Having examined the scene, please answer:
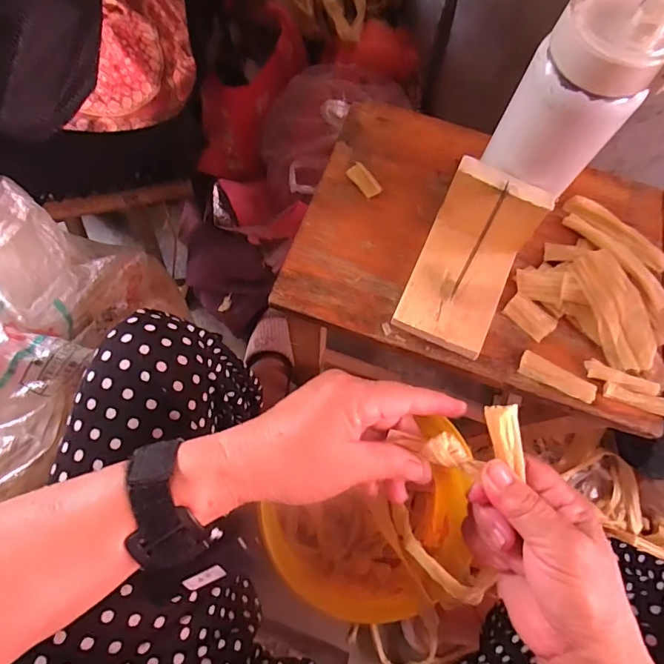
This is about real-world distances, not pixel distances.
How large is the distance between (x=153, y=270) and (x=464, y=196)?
44.0cm

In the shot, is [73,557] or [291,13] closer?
[73,557]

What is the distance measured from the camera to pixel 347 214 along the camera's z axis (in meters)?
0.433

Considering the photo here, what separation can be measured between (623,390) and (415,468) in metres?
0.216

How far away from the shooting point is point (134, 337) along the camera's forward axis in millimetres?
348

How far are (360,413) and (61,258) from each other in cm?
46.0

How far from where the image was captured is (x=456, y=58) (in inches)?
25.34

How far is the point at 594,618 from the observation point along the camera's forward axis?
0.238m

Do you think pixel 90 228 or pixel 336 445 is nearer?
pixel 336 445

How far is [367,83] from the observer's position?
0.690 meters

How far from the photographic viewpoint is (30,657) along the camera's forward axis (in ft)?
0.987

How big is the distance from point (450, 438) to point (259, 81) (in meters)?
0.588

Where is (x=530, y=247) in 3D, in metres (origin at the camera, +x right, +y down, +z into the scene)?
(0.183, -0.078, 0.432)

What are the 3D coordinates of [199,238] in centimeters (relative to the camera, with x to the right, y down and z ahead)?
(-21.8, -15.3, 77.6)

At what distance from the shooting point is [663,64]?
0.262 metres

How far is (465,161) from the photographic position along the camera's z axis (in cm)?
36.1

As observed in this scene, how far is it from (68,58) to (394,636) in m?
0.821

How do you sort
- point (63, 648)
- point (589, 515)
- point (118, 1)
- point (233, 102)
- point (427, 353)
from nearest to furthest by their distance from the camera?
point (589, 515) → point (63, 648) → point (427, 353) → point (118, 1) → point (233, 102)

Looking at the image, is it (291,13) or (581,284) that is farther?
(291,13)

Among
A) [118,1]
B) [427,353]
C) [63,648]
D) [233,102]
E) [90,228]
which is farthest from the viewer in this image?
[90,228]

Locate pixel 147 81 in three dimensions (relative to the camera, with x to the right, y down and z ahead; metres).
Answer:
(-0.202, -0.274, 0.514)

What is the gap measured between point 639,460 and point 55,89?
860mm

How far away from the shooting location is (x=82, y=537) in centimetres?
24.0
